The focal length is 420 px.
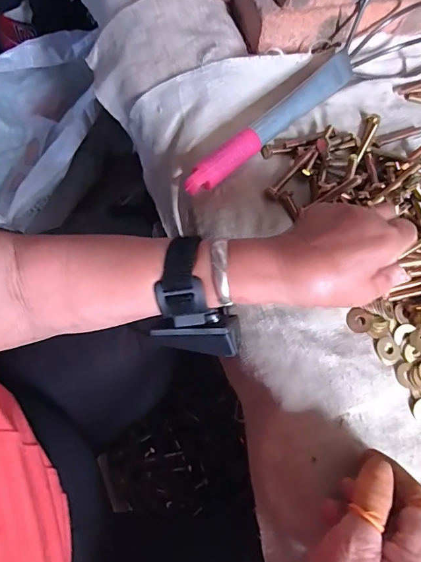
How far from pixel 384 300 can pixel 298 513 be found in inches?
7.39

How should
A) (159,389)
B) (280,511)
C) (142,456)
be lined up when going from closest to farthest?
(280,511) < (159,389) < (142,456)

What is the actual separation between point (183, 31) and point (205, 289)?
1.016 feet

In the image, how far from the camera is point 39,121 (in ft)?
2.756

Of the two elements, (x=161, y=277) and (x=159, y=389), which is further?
(x=159, y=389)

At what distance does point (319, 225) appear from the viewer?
1.026 ft

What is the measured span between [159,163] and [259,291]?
21.7cm

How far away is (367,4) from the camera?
0.442 metres

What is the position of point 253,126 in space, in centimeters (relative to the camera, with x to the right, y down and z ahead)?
(4.2, -15.2, 40.9)

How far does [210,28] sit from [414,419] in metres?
0.435

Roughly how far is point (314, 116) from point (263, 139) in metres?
0.071

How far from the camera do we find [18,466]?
0.270 metres

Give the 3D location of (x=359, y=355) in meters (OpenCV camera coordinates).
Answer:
(0.126, 0.062, 0.364)

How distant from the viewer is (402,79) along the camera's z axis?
1.572 feet

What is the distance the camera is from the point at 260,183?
41.1 cm

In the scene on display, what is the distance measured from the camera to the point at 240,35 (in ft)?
1.530

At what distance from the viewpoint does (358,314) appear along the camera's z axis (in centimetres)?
37.7

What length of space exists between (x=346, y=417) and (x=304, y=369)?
0.049m

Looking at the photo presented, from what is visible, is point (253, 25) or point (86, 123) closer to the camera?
point (253, 25)

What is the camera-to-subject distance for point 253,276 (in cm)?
29.3

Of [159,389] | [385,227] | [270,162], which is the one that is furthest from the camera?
[159,389]

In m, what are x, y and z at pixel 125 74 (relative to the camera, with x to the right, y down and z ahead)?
(-0.093, -0.225, 0.448)

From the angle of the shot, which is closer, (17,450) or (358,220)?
(17,450)
